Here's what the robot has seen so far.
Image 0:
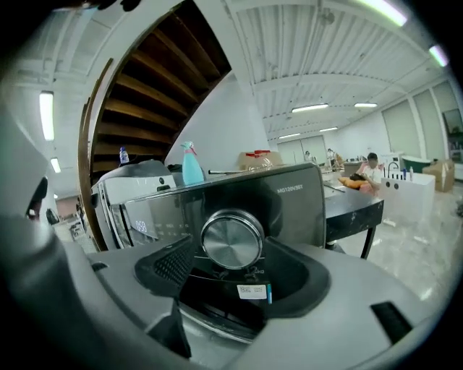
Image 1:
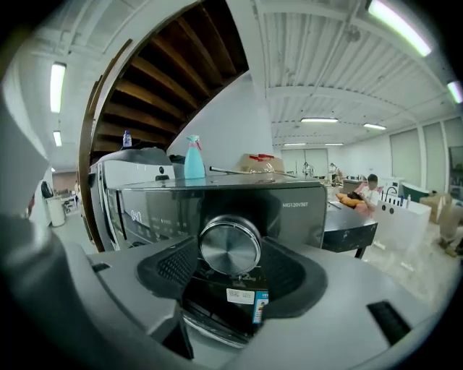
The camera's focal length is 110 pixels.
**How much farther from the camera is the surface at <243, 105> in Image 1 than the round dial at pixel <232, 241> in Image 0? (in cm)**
140.5 cm

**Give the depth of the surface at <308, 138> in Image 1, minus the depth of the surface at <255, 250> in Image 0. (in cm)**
435.0 cm

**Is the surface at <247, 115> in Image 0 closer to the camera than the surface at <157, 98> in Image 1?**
no

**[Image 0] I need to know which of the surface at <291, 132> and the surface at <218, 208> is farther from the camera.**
the surface at <291, 132>

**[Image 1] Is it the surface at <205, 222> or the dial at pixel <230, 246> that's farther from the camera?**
the surface at <205, 222>

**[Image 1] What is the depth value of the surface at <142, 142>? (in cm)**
138.7 cm

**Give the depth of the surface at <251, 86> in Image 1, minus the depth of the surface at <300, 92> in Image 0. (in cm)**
-74.3 cm

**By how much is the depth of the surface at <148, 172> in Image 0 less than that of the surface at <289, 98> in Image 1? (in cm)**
154.2 cm

